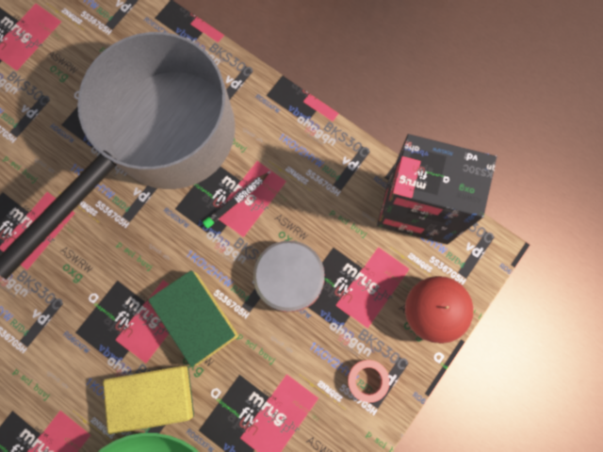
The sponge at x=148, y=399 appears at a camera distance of 65.7cm.
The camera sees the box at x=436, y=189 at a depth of 55.6cm.
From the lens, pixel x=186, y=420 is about 65.2cm away.
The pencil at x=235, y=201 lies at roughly 72.0cm from the camera.
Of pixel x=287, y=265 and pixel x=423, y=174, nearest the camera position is pixel x=423, y=174.
